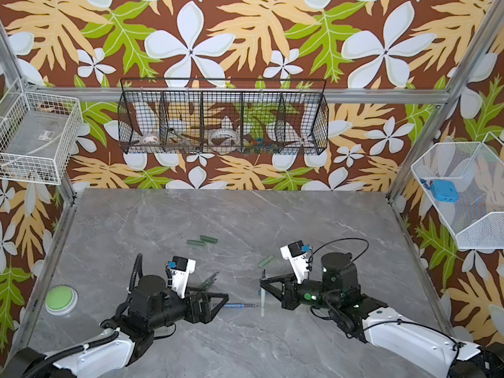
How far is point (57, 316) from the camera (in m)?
0.929
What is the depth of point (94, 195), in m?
1.246
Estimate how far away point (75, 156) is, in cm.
114.1
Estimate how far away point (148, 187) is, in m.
1.250
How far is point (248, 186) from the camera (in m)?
1.248
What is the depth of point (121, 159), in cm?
114.9
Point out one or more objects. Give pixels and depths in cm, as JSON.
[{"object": "green push button", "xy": [60, 300], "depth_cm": 95.7}, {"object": "black wire basket", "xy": [165, 118], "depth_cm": 98.5}, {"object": "white wire basket", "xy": [32, 137], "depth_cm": 87.1}]
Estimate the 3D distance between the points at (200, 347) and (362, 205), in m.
0.764
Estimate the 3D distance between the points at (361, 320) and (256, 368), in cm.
33.5
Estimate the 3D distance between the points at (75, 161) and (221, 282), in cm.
64.5
